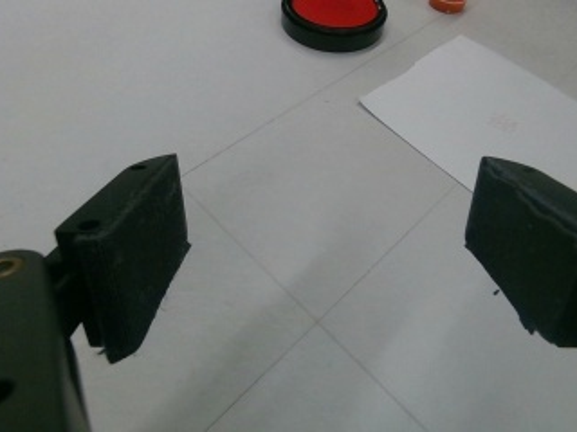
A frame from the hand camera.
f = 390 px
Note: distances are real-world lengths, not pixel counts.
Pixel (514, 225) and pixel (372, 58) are 18.7 centimeters apart.
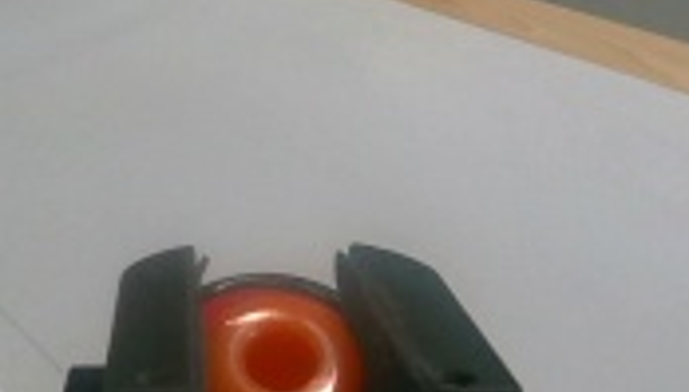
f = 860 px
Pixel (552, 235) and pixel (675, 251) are 4.0 centimeters apart.
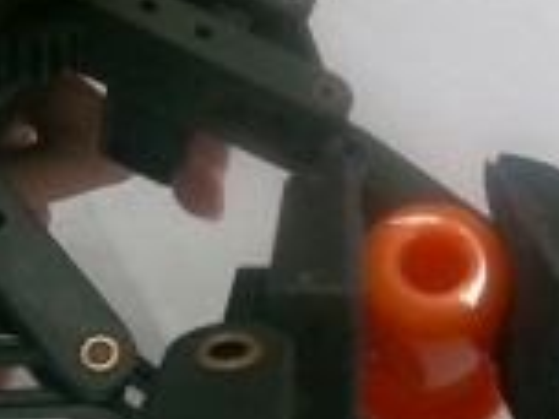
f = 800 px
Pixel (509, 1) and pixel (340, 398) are 35.1 centimeters apart.
